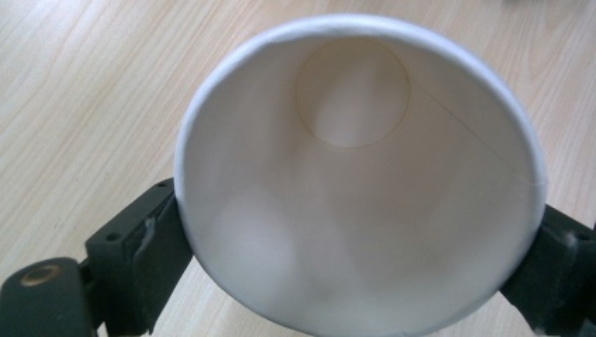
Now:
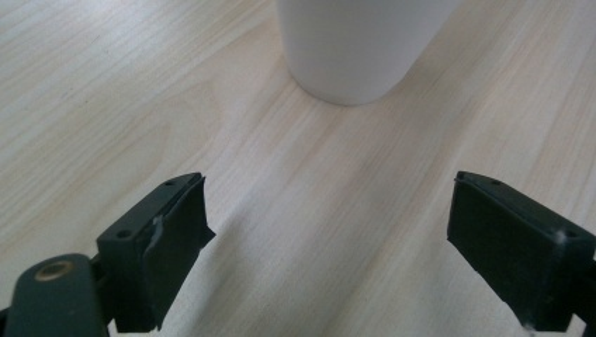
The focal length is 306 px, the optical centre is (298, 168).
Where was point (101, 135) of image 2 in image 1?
hidden
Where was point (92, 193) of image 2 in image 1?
hidden
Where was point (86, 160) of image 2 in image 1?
hidden
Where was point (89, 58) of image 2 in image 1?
[62, 186]
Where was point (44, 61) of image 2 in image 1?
[26, 196]
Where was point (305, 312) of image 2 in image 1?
out of view
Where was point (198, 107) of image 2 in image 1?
hidden
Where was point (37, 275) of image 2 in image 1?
on the gripper
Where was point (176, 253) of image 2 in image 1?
on the gripper
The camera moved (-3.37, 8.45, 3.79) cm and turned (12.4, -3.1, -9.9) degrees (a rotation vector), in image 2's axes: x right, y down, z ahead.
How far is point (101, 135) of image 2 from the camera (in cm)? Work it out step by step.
Match in image 1: hidden, so can't triangulate
Depth ≈ 14.0 cm
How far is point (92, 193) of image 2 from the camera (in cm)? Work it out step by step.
Match in image 1: hidden, so can't triangulate
Depth ≈ 12.9 cm
